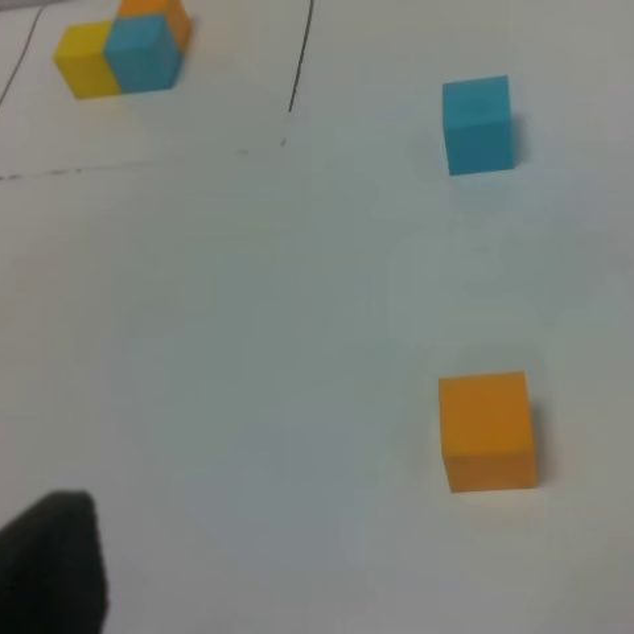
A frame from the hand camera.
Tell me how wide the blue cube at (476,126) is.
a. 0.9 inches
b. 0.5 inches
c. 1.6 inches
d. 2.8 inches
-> c. 1.6 inches
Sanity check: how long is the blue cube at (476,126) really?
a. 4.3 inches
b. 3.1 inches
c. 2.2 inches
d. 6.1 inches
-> c. 2.2 inches
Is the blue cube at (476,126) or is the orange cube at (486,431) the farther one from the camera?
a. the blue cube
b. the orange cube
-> a. the blue cube
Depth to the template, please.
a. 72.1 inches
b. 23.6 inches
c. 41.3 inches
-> b. 23.6 inches
